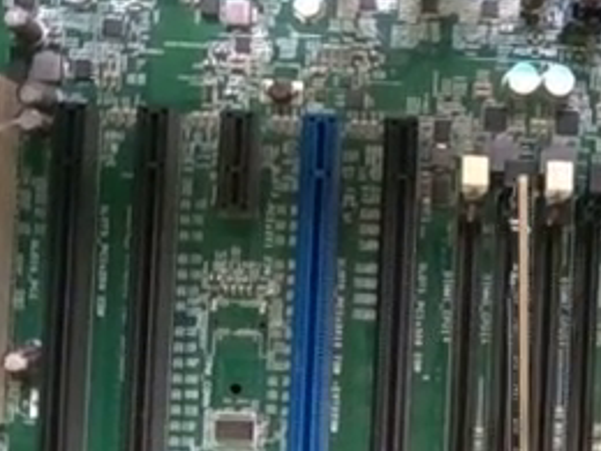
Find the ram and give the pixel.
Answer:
(521,368)

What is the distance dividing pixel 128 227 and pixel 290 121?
0.162ft

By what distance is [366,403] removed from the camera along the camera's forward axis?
234 mm

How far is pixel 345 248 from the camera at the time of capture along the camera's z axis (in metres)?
0.24

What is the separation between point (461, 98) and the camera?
23.7 cm

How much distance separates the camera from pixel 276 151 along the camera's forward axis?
0.24 metres

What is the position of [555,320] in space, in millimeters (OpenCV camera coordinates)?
(66, 24, 227)

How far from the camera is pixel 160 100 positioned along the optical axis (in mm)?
245

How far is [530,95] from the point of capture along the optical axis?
23.0cm

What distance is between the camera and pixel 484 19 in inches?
9.34

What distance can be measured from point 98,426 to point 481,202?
0.11 meters

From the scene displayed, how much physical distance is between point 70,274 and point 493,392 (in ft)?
0.36

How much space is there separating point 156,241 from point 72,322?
2.9cm

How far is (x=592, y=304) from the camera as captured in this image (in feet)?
0.74

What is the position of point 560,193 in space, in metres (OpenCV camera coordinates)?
(0.063, -0.008, 0.215)
